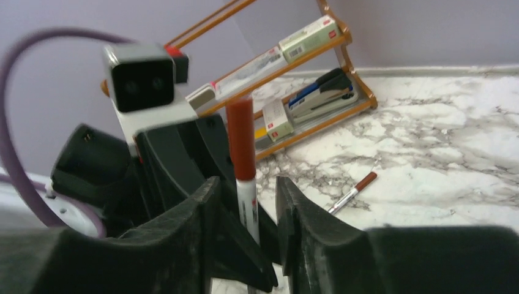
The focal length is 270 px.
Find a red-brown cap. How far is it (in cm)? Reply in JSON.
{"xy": [238, 109], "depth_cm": 11.1}
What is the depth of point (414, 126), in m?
0.471
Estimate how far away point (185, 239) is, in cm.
7.5
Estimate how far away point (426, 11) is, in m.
0.483
